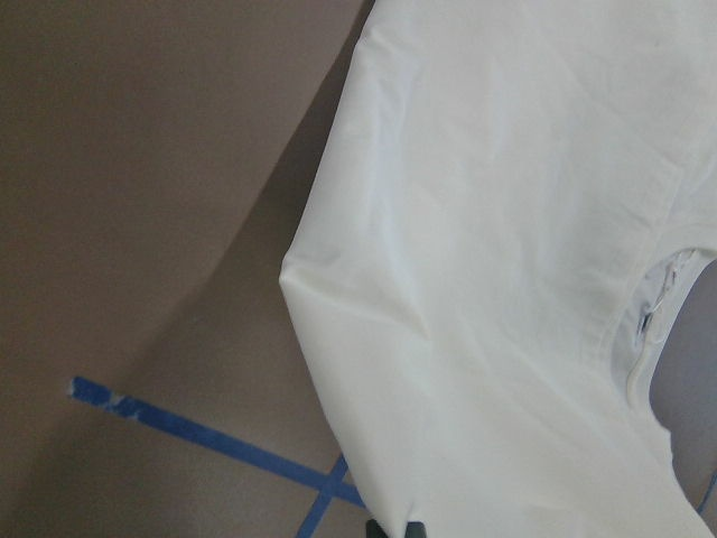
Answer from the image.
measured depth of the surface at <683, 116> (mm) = 393
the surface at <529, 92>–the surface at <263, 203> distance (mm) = 181
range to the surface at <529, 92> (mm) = 323
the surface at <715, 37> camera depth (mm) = 397
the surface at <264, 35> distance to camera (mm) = 258
